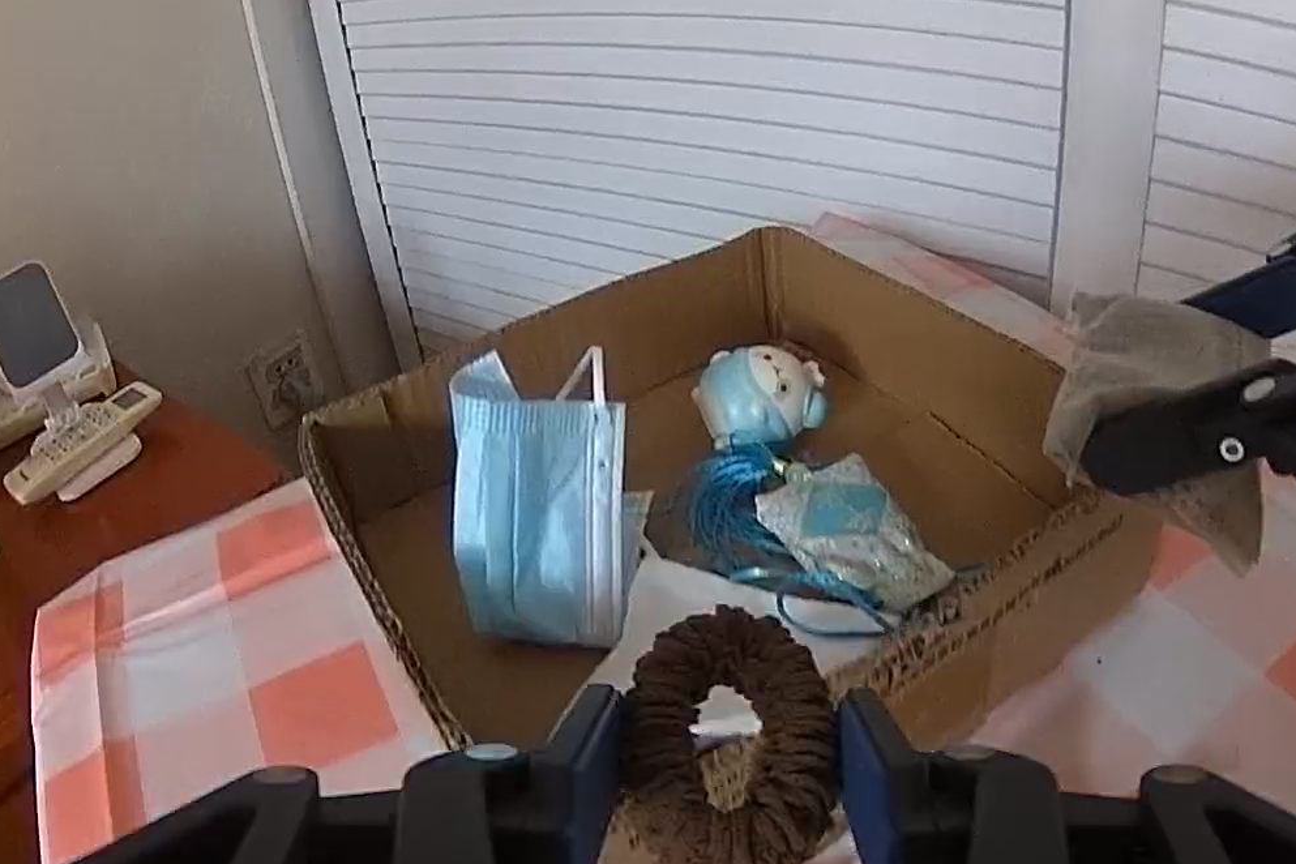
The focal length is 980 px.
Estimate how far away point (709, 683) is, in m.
0.154
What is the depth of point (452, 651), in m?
0.351
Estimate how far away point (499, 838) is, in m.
0.099
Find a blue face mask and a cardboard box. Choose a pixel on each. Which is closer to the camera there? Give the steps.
Blue face mask: pixel (544, 552), depth ≈ 33.5 cm
Cardboard box: pixel (942, 406), depth ≈ 42.1 cm
Depths: 33.5 < 42.1
Closer to the camera: blue face mask
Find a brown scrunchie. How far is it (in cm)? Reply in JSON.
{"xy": [740, 847], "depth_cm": 13.6}
